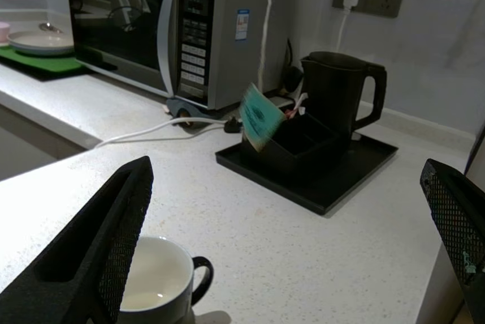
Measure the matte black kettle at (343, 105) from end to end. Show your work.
Actual span ≈ 16.9 cm
Endpoints: (343, 54), (343, 137)
Span in pixels = 137 − 54 = 83 px
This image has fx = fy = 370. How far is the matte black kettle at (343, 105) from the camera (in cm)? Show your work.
Distance = focal length × actual span / span in pixels = 370 × 16.9 / 83 = 75.3 cm
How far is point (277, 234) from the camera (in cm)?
54.7
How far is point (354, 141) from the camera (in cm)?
85.6
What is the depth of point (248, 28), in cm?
84.4
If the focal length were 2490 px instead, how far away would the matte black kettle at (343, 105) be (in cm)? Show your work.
Distance = focal length × actual span / span in pixels = 2490 × 16.9 / 83 = 507.0 cm
